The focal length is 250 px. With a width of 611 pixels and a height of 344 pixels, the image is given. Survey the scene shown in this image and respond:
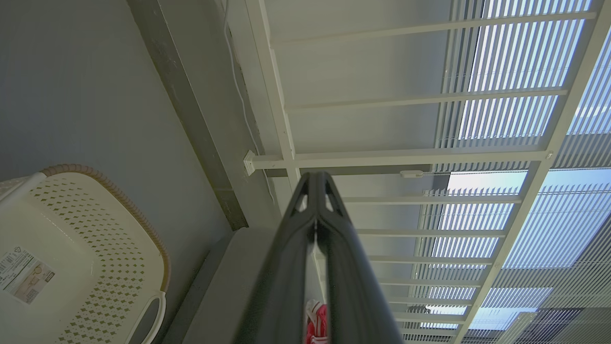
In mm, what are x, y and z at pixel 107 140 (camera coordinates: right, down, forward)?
(-389, -61, 478)

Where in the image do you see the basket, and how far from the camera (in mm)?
[81,236], 408 mm

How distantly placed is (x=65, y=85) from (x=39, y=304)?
353 millimetres

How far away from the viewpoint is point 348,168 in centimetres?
110.7

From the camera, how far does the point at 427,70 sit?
2.868ft

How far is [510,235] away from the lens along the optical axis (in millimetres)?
946

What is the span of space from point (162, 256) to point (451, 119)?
90.8 cm

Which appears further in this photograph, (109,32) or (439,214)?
(439,214)

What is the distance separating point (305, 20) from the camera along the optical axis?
83.2 cm

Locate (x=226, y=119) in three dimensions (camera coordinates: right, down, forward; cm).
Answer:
(-25.3, -17.0, 79.5)

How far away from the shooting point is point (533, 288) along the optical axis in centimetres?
133.6

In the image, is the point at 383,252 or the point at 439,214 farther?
the point at 383,252

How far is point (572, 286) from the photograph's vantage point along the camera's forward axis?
4.228 ft

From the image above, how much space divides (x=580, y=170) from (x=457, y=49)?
792 millimetres

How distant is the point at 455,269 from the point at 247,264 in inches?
42.94

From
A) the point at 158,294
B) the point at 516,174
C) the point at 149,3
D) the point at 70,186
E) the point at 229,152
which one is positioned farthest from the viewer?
the point at 516,174

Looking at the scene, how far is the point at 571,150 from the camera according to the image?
0.929 metres

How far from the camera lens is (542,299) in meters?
1.385
